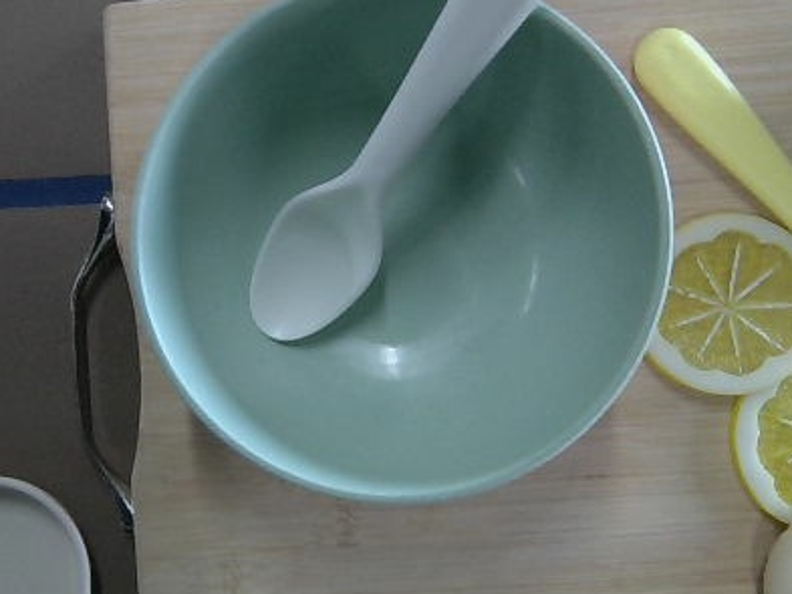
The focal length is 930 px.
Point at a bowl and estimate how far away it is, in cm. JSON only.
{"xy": [496, 335], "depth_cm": 27.5}
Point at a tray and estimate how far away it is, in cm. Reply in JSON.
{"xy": [599, 576], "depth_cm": 30.5}
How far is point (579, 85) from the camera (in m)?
0.241
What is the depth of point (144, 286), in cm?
24.4
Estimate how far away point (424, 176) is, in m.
0.284
